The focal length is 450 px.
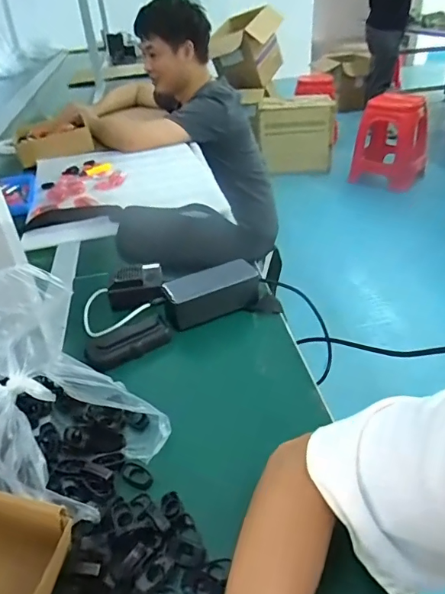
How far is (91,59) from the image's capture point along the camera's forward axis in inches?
91.03

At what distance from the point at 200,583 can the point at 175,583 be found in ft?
0.063

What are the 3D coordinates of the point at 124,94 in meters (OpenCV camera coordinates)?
(-0.374, -0.771, 1.714)

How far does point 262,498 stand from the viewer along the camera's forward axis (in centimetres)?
31.8

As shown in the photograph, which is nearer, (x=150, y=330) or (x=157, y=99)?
(x=150, y=330)

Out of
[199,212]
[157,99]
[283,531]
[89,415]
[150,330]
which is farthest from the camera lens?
[157,99]

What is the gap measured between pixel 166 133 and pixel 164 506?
3.927 ft

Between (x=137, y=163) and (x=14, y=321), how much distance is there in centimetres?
81.2

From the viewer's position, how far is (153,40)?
4.697ft

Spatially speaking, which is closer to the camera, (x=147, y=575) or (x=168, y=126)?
(x=147, y=575)

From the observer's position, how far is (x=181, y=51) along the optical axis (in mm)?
1463

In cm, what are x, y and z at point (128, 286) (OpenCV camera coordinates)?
(-13.5, -1.5, 64.5)

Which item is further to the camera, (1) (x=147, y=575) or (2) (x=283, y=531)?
(1) (x=147, y=575)

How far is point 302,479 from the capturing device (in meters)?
0.324

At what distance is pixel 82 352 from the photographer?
57.7 centimetres

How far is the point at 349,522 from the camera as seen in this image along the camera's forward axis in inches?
12.21

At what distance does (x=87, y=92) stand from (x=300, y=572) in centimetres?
254.6

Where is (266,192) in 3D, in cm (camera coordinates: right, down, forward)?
(16.7, -39.6, 169.8)

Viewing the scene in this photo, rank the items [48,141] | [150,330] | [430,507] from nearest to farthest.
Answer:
1. [430,507]
2. [150,330]
3. [48,141]

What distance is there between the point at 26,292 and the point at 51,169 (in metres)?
0.855

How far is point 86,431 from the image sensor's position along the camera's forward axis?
0.454 m

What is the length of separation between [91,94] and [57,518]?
2.445 meters

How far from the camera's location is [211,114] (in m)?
1.454
